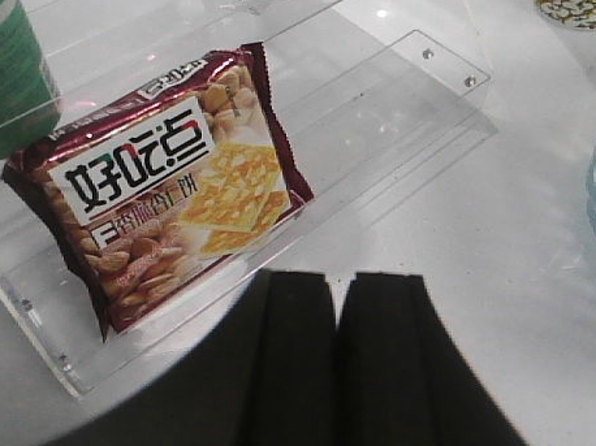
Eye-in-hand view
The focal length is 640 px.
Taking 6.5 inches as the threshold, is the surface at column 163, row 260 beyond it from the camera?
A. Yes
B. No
A.
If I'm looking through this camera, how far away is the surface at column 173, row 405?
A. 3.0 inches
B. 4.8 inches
A.
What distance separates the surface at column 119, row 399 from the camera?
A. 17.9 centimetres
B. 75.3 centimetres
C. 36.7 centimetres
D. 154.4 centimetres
C.
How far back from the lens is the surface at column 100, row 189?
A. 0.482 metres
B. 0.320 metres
B.
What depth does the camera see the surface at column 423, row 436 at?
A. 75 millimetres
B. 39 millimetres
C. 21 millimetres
A.
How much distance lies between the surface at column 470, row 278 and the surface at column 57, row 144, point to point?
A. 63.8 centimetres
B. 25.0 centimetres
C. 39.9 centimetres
B.
